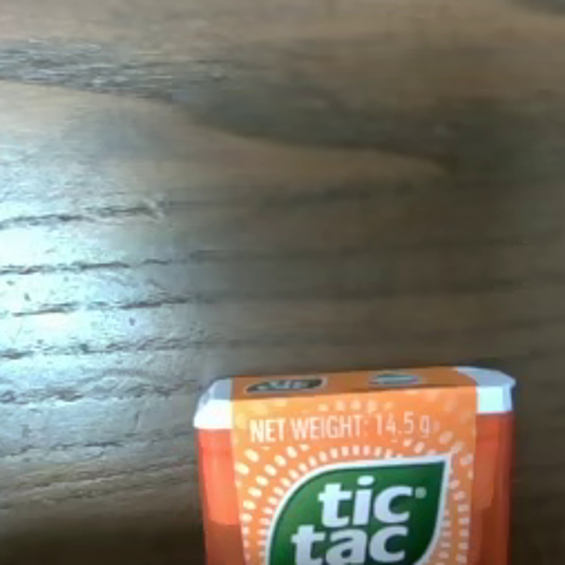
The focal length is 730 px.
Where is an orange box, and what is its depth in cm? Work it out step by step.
Pixel: (351, 458)
Opposite edges: (208, 558), (505, 558)
Size in pixels = 505 - 208 = 297 px
True size: about 3.6 cm
Depth = focal length * true size / size in pixels = 730 * 3.6 / 297 = 8.8 cm
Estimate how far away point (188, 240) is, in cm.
9.6
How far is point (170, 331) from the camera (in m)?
0.097
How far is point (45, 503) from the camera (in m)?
0.098
